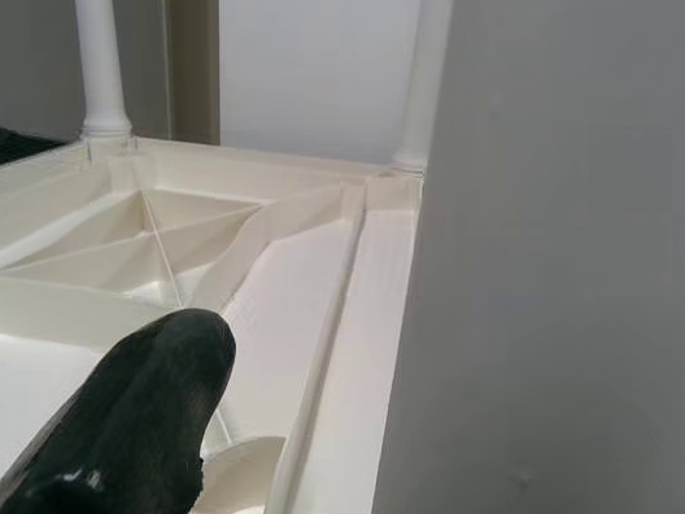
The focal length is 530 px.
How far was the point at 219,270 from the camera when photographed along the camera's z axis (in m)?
0.320

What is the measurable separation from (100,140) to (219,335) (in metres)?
0.503

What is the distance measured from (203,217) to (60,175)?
0.482ft

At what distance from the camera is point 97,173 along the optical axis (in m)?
0.475

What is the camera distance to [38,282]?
0.826 ft

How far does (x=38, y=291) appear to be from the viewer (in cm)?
25.1

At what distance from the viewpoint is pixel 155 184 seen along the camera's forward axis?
494 millimetres

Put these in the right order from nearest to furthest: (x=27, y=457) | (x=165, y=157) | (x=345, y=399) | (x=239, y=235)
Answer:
(x=27, y=457)
(x=345, y=399)
(x=239, y=235)
(x=165, y=157)

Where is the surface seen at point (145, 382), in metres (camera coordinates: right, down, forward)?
(-0.026, 0.016, 0.068)

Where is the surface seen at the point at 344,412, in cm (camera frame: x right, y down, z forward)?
(0.1, 6.5, 21.9)

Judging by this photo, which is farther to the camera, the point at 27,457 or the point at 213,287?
the point at 213,287

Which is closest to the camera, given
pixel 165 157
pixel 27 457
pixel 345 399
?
pixel 27 457

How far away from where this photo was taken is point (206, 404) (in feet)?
0.276

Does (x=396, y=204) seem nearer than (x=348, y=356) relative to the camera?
No

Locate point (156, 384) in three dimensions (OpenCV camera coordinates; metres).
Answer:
(-0.025, 0.017, 0.069)

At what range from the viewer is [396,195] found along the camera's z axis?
47.7cm

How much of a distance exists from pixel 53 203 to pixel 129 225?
0.085m

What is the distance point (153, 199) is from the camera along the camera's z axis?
0.390 meters

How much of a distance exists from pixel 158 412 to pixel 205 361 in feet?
0.054

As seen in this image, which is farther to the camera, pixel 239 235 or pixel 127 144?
pixel 127 144

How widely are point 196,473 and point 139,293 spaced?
25.1cm

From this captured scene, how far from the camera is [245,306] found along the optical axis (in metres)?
0.307
